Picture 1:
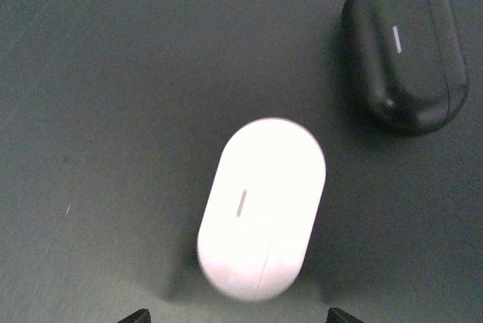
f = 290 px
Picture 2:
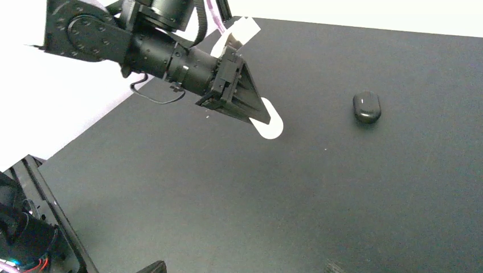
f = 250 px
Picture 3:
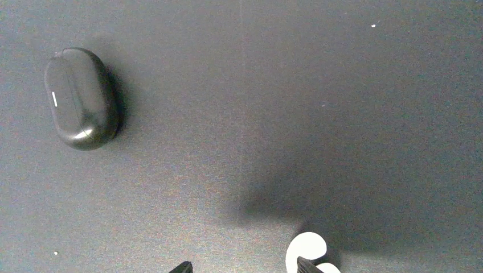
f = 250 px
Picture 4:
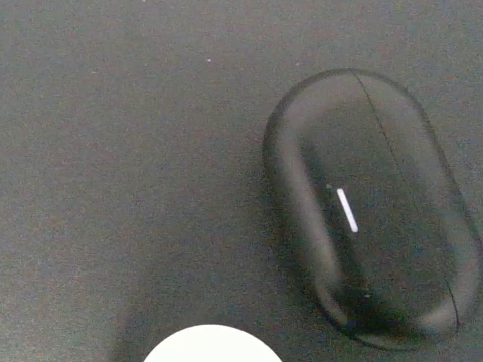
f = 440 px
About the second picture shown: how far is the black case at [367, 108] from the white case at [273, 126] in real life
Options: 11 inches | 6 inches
6 inches
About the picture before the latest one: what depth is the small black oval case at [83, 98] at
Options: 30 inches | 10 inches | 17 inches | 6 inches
6 inches
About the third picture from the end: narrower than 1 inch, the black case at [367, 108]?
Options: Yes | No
No
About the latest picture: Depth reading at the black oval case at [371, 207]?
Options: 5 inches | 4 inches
4 inches
